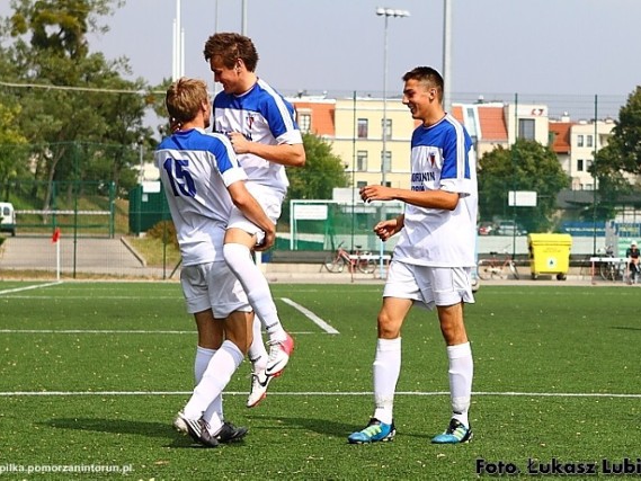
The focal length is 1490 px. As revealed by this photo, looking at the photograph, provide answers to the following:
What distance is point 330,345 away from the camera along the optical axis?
15.9 m

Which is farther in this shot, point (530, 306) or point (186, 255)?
point (530, 306)

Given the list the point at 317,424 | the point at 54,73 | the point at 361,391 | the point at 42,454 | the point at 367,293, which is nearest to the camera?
the point at 42,454

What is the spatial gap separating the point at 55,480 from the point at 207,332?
6.08 feet

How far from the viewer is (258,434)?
27.8 ft

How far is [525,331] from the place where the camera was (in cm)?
1871

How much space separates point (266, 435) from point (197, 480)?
169 cm

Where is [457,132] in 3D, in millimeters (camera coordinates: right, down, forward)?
(759, -597, 8217)

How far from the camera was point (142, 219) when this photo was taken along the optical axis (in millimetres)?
50824

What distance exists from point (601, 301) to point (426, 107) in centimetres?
2090

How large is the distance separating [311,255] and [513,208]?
23.6ft

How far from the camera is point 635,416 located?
940cm

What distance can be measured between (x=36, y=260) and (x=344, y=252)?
9.23 metres

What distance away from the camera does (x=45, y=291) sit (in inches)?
1182

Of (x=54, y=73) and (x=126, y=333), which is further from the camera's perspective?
(x=54, y=73)

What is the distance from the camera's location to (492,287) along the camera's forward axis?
117ft

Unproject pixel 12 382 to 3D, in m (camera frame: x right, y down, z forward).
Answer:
(-2.34, 1.08, 11.33)

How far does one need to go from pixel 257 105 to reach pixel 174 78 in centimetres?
5416

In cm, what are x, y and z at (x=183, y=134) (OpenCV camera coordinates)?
(-74, -57, 805)

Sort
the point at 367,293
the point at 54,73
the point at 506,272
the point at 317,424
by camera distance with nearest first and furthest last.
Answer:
the point at 317,424 → the point at 367,293 → the point at 506,272 → the point at 54,73

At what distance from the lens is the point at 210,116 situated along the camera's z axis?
839 cm

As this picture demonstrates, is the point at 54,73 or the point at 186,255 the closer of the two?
the point at 186,255

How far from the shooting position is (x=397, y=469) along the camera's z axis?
7117mm
